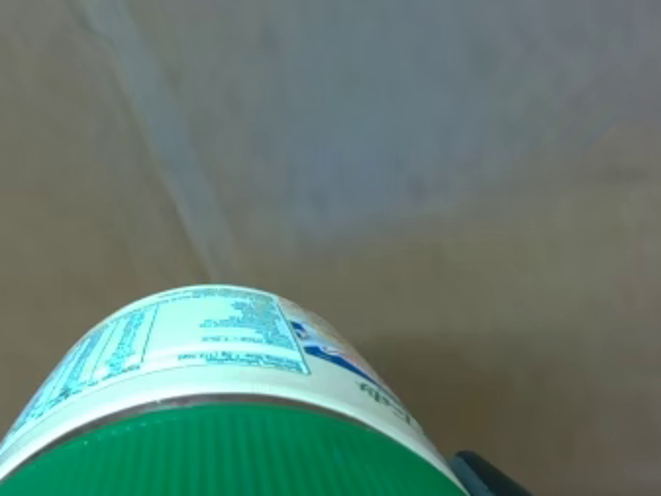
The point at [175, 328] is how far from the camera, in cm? Roughly 9.1 centimetres.
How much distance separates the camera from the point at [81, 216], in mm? Roughly 210 millimetres.
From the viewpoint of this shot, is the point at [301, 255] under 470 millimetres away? Yes.
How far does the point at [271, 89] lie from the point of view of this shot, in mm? Roughly 177 millimetres.
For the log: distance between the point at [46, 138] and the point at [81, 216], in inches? Roughly 1.2 inches.
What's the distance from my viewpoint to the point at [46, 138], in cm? Roughly 19.5 centimetres.
